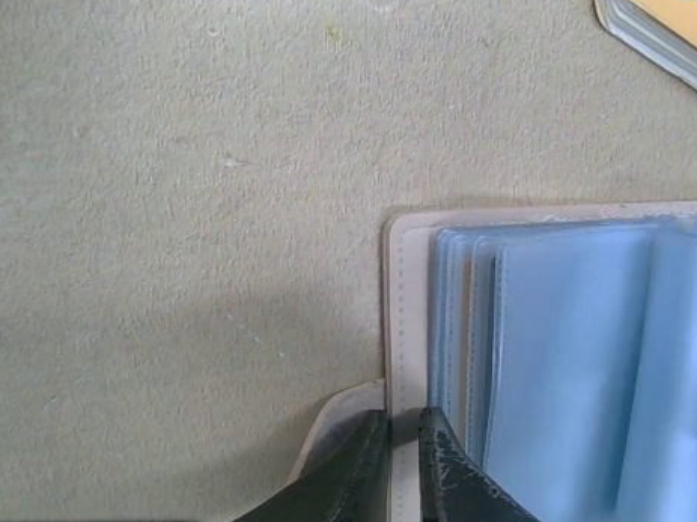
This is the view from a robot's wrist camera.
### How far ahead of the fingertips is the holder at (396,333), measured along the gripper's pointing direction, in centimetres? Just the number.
1.3

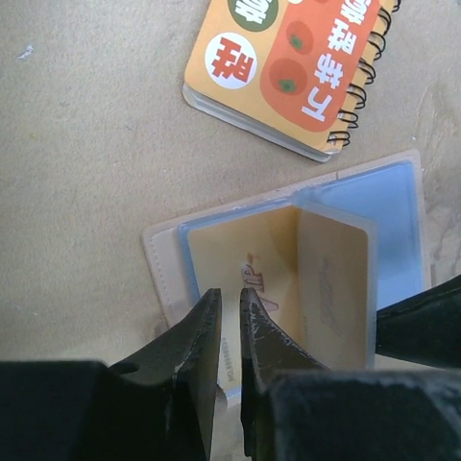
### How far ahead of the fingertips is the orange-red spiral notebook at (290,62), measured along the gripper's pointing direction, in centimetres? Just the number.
8.3

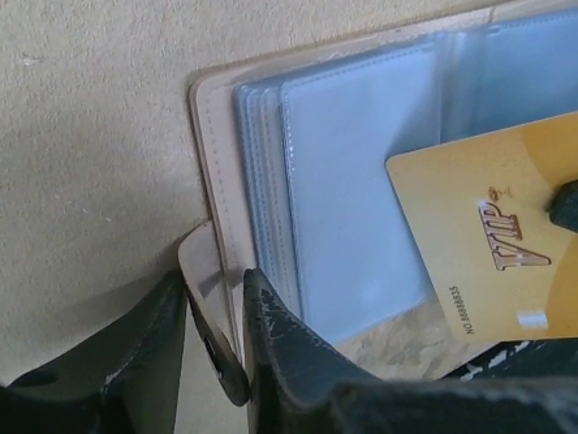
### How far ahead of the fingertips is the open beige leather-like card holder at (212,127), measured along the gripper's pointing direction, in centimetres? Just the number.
2.4

